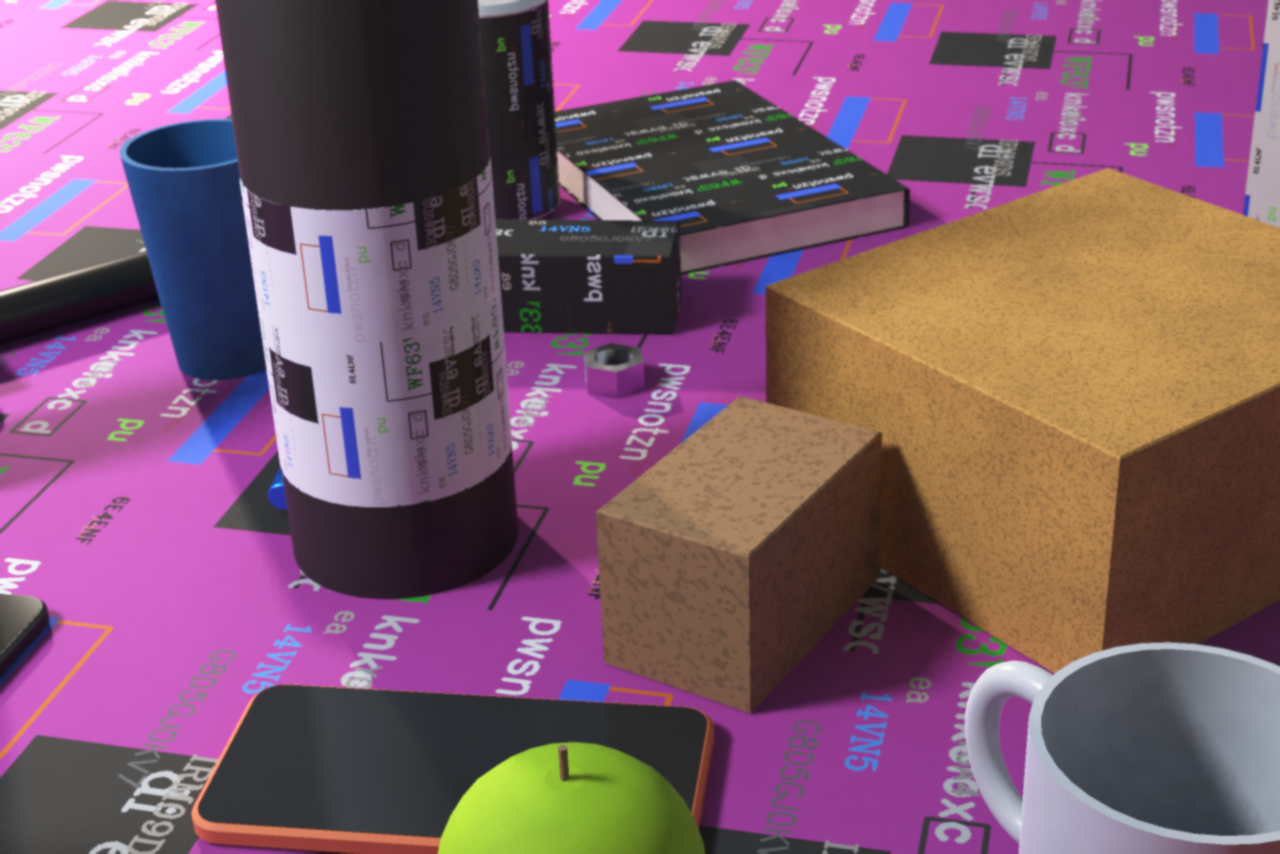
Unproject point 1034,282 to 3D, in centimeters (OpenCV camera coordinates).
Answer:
(14.8, -5.4, 71.8)

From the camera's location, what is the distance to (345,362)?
668mm

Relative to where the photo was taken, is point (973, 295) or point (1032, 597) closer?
point (1032, 597)

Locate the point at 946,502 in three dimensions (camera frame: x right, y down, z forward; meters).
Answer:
(0.108, 0.027, 0.677)

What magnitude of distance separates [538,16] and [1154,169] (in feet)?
1.17

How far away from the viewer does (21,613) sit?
0.70 metres

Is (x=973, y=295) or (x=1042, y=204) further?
(x=1042, y=204)

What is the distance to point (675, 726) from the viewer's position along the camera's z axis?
62.6cm

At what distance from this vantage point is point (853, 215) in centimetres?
99.7

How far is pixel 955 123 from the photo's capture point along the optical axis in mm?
1152

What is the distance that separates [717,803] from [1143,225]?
1.014 ft

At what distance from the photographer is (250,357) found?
0.88 meters

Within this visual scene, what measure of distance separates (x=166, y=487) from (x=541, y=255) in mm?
208

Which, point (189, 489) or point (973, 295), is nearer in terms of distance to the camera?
point (973, 295)

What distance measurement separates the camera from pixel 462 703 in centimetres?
64.2

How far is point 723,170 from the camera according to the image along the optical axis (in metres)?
1.03

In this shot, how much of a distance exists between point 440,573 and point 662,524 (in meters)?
0.12
